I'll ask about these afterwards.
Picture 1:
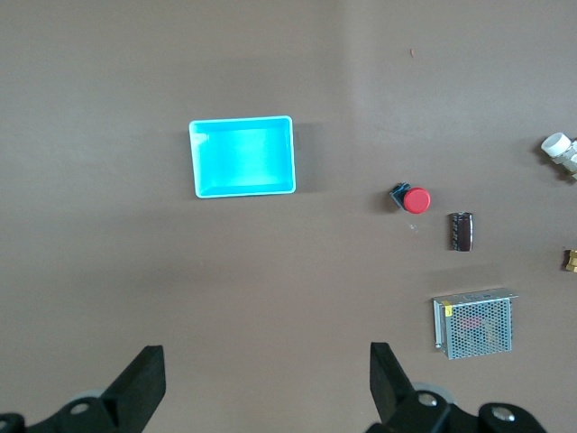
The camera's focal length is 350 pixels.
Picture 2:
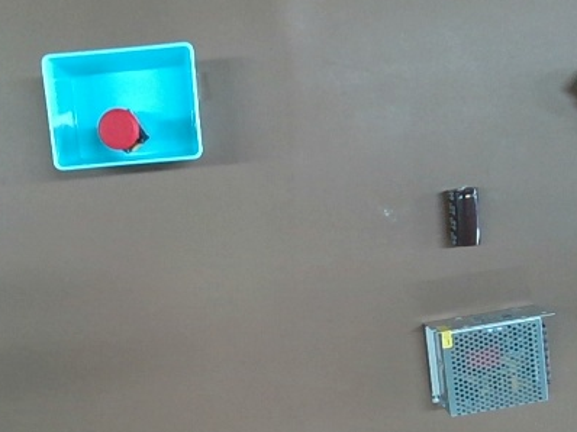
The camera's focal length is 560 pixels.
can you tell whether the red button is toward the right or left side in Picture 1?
Right
